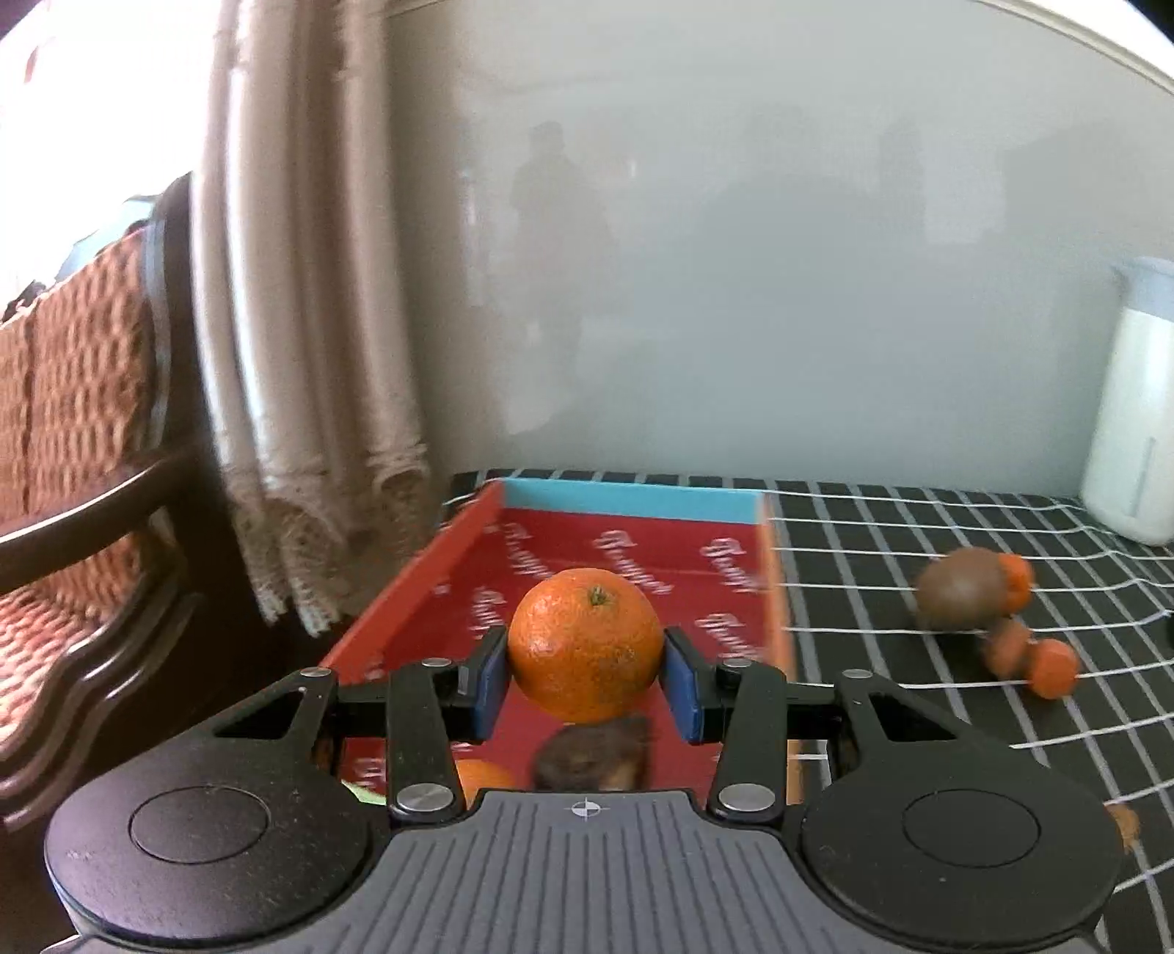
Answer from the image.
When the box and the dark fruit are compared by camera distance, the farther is the box.
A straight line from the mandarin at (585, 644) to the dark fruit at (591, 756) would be 8 cm long.
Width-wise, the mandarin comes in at 4 cm.
